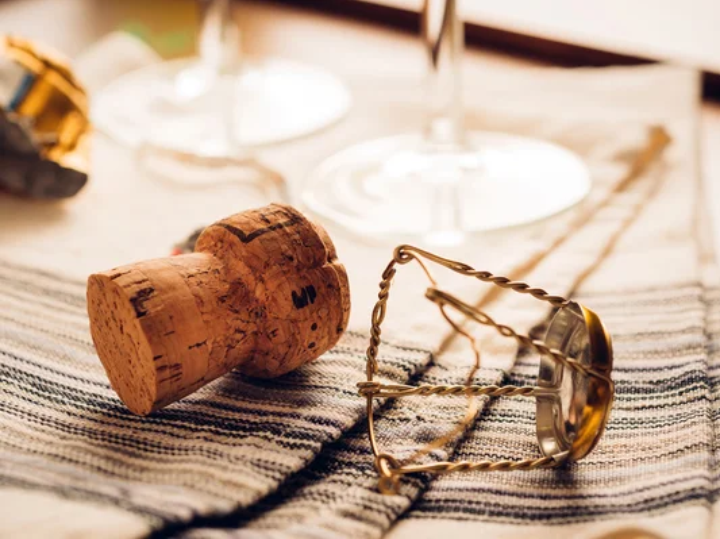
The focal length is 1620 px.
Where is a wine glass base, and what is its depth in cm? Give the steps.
Location: (446, 187)
Endpoints: (303, 195), (589, 178)
Apparent size = √((589 - 303)² + (195 - 178)²) = 287 px
True size ≈ 6.5 cm
Distance = focal length × true size / apparent size = 1620 × 6.5 / 287 = 36.7 cm
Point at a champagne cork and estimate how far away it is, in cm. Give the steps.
Location: (220, 307)
Endpoints: (99, 353), (339, 264)
Apparent size = √((339 - 99)² + (353 - 264)²) = 256 px
True size ≈ 4.3 cm
Distance = focal length × true size / apparent size = 1620 × 4.3 / 256 = 27.2 cm
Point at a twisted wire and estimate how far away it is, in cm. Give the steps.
Location: (447, 391)
Endpoints: (358, 391), (547, 391)
Apparent size = 547 - 358 = 189 px
True size ≈ 3.1 cm
Distance = focal length × true size / apparent size = 1620 × 3.1 / 189 = 26.6 cm
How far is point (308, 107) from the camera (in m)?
0.422
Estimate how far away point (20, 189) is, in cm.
36.5
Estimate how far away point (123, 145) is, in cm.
39.8
